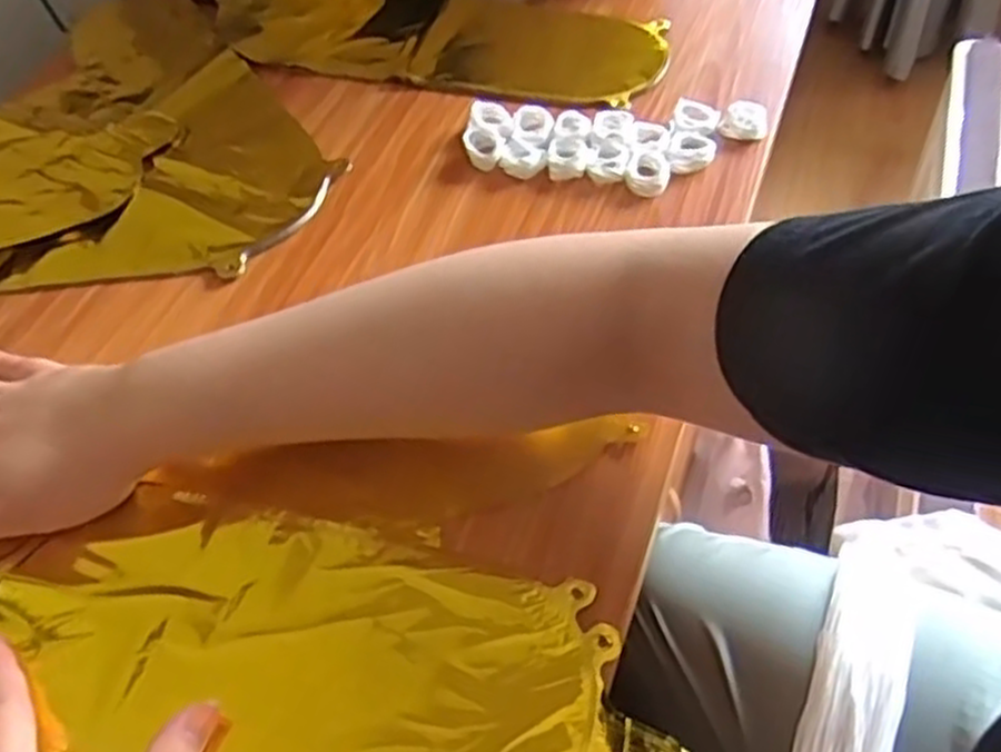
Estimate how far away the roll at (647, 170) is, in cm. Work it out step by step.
Edges: (647, 149), (647, 198)
Physical size ≈ 3.1 cm
Size in pixels = 198 − 149 = 49 px
Focal length ≈ 890 px
Depth = focal length × physical size ÷ size in pixels = 890 × 3.1 ÷ 49 = 56.3 cm
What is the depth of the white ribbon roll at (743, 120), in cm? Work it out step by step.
Edges: (718, 125), (768, 126)
Physical size ≈ 3.3 cm
Size in pixels = √((768 − 718)² + (126 − 125)²) = 50 px
Depth = focal length × physical size ÷ size in pixels = 890 × 3.3 ÷ 50 = 58.7 cm
